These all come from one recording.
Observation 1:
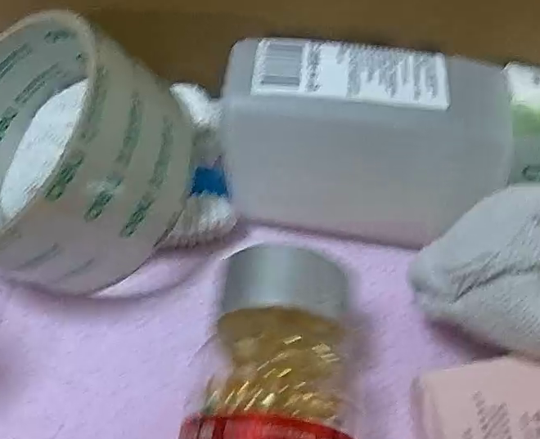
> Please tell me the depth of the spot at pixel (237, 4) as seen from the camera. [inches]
6.9 in
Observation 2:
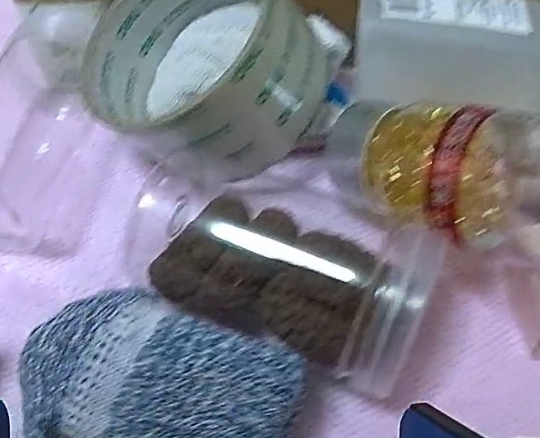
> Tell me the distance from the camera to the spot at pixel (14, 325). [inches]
8.1 in
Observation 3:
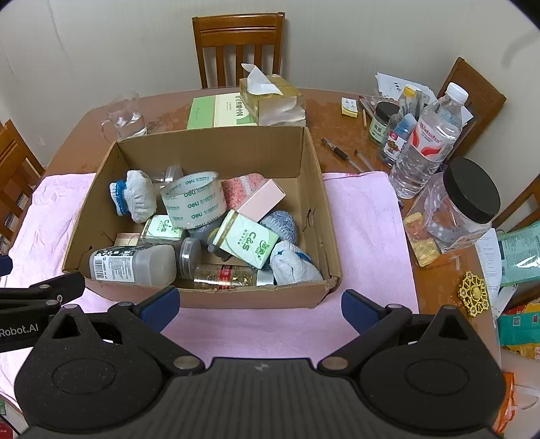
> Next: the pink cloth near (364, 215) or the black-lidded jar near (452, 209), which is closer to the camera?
the black-lidded jar
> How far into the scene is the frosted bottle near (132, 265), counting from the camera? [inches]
8.6 in
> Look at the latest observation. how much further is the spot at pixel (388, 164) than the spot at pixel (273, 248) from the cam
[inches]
5.3 in
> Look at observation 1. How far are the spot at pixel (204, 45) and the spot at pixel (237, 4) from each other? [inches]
0.8 in
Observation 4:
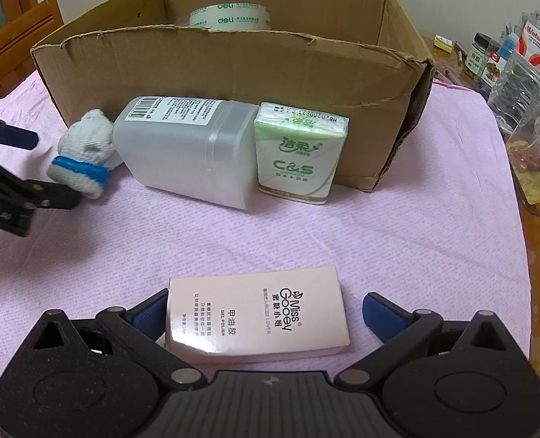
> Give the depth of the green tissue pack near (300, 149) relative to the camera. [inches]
5.6 in
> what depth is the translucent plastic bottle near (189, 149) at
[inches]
5.5 in
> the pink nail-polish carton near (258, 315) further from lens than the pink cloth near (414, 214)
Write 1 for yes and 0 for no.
0
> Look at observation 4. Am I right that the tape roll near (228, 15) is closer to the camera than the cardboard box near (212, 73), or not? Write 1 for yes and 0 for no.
0
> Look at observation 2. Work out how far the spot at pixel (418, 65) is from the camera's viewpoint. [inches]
8.3 in
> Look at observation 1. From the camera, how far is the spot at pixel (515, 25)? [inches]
6.4 in
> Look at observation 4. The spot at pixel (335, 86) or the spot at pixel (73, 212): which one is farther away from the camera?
the spot at pixel (73, 212)
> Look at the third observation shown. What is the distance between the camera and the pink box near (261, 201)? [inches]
12.1 in
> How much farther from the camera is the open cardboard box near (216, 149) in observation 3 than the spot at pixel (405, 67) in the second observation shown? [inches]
5.2 in
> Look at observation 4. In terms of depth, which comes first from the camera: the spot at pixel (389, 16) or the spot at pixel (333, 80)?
the spot at pixel (333, 80)
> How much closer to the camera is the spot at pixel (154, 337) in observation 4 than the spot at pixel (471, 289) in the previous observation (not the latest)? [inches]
7.1 in
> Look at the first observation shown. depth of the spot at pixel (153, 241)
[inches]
7.0 in
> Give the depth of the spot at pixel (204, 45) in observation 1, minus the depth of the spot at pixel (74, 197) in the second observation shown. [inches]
-1.8 in
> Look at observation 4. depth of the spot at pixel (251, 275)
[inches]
4.9 in
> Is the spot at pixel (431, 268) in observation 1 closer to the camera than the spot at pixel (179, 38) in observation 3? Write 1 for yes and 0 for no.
1
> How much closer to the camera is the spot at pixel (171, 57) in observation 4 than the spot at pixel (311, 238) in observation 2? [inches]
1.9 in
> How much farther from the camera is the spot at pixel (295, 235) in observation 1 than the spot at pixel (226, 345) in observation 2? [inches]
1.9 in
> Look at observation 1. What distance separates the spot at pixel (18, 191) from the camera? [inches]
7.7 in
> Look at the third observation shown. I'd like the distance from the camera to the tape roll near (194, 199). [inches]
11.4 in
